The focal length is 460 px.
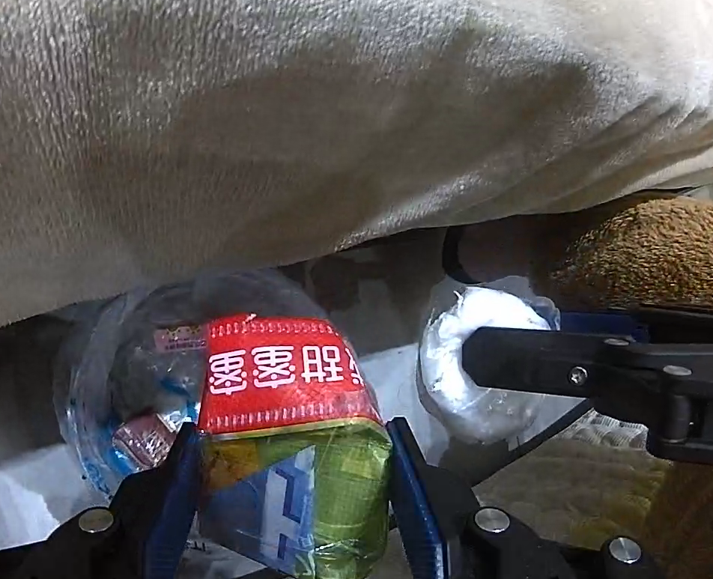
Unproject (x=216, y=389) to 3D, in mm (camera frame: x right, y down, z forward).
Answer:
(-33, 24, 106)

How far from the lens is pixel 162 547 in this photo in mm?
70

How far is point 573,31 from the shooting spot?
121mm

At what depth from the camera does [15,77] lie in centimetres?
6.1

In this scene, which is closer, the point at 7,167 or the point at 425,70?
the point at 7,167

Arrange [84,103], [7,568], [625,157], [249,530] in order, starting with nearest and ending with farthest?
[7,568] → [84,103] → [249,530] → [625,157]

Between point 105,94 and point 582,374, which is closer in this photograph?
point 105,94

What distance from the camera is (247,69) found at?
89 millimetres

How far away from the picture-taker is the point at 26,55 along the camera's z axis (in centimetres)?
5.9

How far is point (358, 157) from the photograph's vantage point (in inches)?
5.54

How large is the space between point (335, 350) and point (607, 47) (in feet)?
0.472

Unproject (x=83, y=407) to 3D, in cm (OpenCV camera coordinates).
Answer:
(-20.9, 8.9, 30.3)

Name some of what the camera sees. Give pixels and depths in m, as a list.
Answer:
- white wad (447, 359): 0.142 m
- cream fleece blanket (183, 68): 0.081 m
- crumpled snack wrapper (287, 413): 0.101 m

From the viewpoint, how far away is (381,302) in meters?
0.595

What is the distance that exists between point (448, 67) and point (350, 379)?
85 mm

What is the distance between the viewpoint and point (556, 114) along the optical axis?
155 millimetres

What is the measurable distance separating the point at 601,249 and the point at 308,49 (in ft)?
1.036

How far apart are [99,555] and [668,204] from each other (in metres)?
0.386
